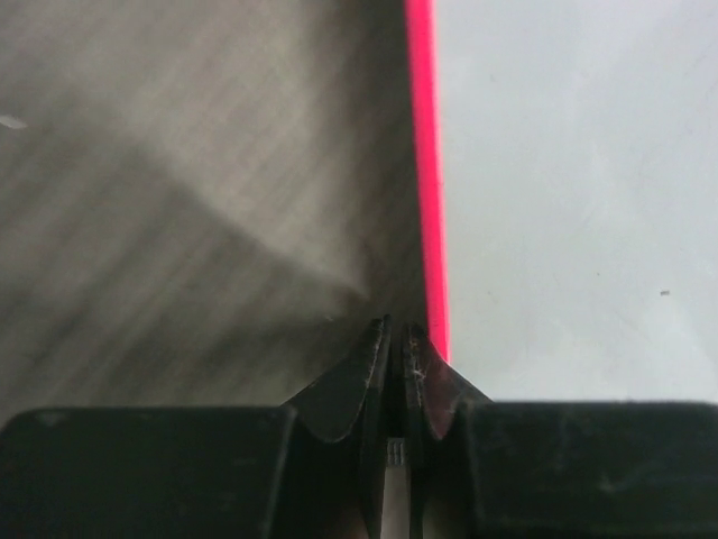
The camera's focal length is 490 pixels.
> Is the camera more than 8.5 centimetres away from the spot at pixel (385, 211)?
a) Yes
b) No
a
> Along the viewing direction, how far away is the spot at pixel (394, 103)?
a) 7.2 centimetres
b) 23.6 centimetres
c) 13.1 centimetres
c
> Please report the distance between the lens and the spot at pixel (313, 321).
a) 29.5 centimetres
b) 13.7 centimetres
b
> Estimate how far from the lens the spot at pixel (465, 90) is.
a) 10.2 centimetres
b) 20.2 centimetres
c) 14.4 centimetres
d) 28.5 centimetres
c
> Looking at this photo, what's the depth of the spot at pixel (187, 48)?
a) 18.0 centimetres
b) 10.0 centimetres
b
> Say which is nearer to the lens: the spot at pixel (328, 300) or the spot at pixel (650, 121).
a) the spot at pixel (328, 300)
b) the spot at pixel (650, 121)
a
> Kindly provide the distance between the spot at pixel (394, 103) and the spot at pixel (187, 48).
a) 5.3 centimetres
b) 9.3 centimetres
a
